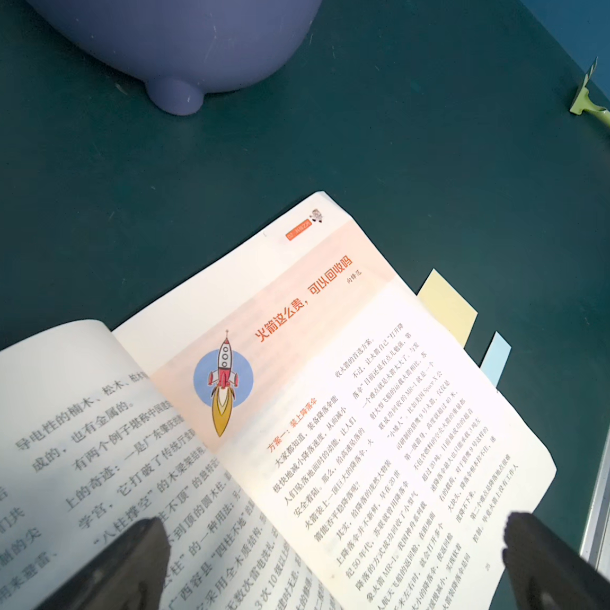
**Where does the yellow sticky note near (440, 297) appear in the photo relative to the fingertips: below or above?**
above

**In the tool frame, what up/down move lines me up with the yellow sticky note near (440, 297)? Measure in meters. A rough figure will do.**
down by 0.03 m

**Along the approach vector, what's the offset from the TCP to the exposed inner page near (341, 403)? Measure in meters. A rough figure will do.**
about 0.10 m

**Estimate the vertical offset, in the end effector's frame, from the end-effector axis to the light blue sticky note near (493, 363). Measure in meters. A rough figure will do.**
down by 0.07 m

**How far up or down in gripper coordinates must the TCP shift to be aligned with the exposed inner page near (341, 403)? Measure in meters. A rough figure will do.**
down by 0.06 m

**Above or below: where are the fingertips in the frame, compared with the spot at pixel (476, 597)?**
above

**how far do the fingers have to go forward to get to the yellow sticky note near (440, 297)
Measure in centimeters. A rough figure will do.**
about 18 cm

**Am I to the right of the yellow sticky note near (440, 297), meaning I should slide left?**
no

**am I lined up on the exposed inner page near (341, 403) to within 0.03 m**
no

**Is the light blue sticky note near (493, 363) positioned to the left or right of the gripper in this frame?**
right

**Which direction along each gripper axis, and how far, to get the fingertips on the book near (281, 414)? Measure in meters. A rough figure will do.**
left by 0.03 m, down by 0.05 m and forward by 0.08 m

